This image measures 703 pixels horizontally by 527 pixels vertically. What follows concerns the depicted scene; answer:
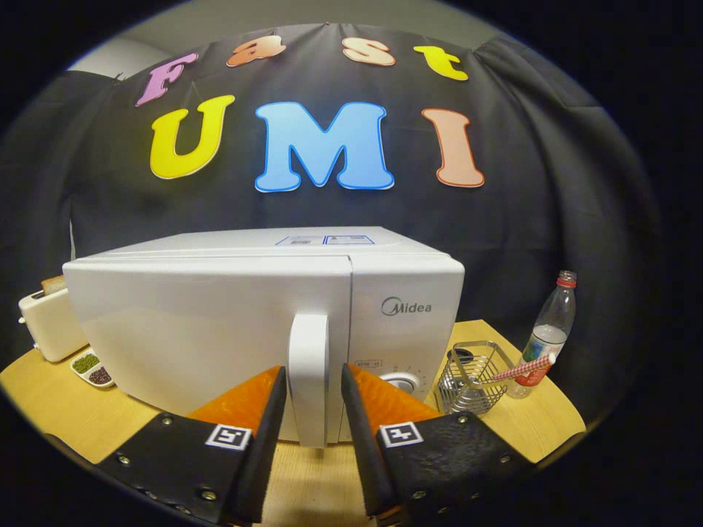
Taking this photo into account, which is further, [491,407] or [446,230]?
[446,230]

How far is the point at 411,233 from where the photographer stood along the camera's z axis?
558 millimetres

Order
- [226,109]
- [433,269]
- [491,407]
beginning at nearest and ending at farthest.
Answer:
[433,269], [491,407], [226,109]

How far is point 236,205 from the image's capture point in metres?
0.521

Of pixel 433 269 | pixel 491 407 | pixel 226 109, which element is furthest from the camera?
pixel 226 109

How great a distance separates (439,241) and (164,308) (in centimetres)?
56.5

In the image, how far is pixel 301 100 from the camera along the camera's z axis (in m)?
0.484

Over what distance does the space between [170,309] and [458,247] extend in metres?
0.595

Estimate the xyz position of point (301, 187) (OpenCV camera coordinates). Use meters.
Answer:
(-0.112, -0.205, 0.527)

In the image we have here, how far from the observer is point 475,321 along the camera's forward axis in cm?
49.6

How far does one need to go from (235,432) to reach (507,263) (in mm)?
703

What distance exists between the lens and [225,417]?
71 millimetres

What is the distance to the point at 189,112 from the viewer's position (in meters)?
0.454

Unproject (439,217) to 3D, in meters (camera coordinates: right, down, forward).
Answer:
(0.218, -0.131, 0.555)

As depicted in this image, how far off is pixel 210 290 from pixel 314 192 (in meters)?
0.458

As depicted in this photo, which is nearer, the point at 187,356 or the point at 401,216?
the point at 187,356

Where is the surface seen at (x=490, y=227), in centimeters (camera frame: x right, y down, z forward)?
(37.6, -11.3, 56.1)

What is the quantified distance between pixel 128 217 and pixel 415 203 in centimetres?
82.0

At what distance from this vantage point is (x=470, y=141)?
0.527 metres

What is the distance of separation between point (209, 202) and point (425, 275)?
58.4 centimetres

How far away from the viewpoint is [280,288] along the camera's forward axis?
125 millimetres

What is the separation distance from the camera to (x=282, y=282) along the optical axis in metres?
0.124

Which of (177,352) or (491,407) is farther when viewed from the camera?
(491,407)
